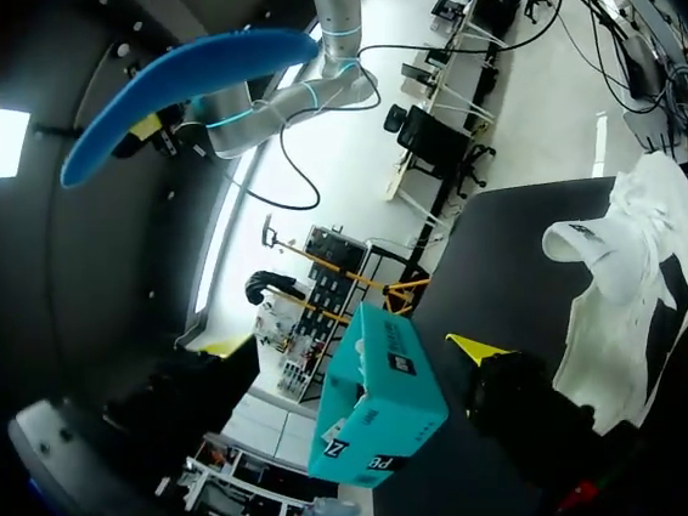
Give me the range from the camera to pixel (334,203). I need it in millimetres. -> Maybe 3166 mm.
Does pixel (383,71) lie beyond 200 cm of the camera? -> Yes
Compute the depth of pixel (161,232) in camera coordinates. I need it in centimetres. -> That's 282.6 cm.
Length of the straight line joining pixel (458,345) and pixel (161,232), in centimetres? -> I'd say 374.5 cm.
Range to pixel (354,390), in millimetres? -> Its depth is about 735 mm.
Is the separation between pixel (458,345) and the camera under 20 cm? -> Yes
